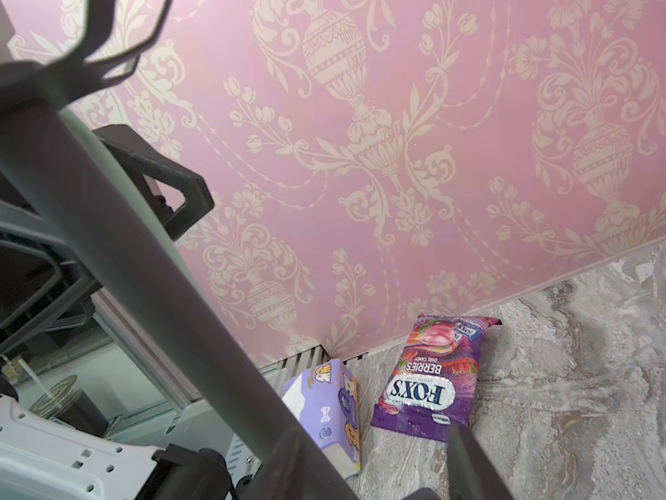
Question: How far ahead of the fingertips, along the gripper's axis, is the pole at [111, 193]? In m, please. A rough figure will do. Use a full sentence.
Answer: Moving straight along its axis, the tool tip reaches the level of the pole at [111, 193] after 0.03 metres.

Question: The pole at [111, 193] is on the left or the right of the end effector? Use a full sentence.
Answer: To line up with the pole at [111, 193], the gripper must shift left.

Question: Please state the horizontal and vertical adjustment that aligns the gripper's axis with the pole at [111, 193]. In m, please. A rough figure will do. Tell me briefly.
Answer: Go 0.07 metres left and 0.05 metres up.

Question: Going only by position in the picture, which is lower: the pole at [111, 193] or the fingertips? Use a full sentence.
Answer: In the picture, the fingertips appear lower than the pole at [111, 193].

